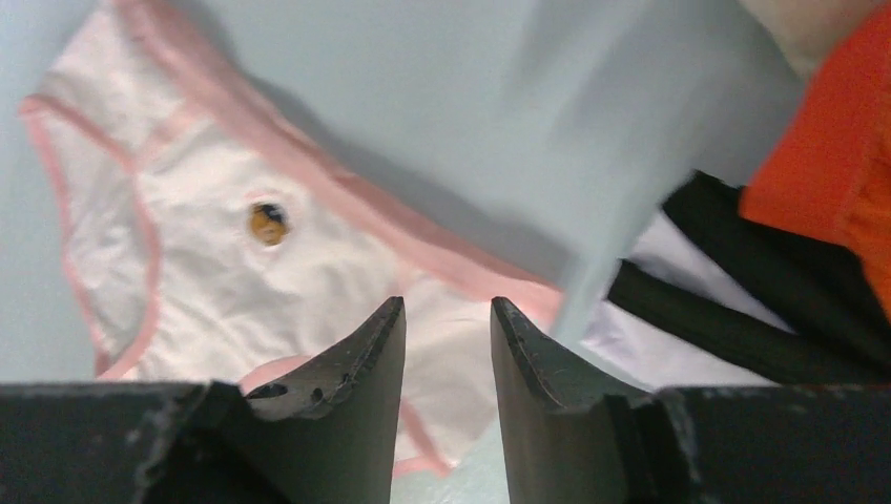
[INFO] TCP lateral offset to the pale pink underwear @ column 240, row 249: Left 114 mm.
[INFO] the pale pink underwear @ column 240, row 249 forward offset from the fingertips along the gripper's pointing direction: 76 mm.
